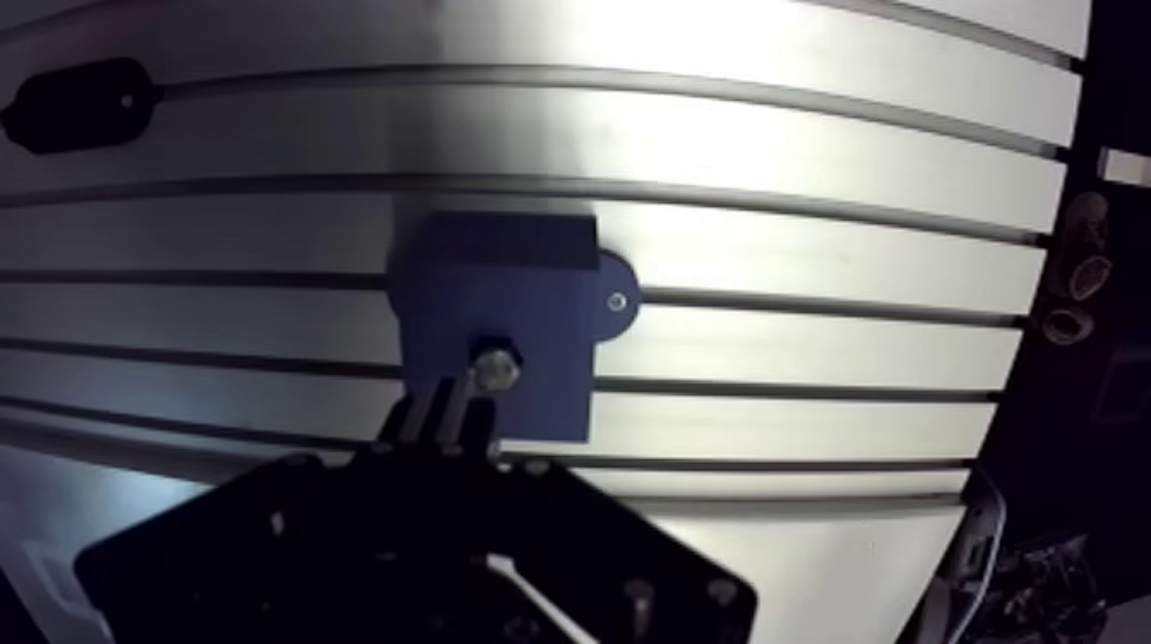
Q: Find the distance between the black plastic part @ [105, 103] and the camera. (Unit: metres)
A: 0.25 m
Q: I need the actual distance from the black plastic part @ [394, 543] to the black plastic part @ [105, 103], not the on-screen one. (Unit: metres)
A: 0.30 m
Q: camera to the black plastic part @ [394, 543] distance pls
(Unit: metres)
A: 0.10 m
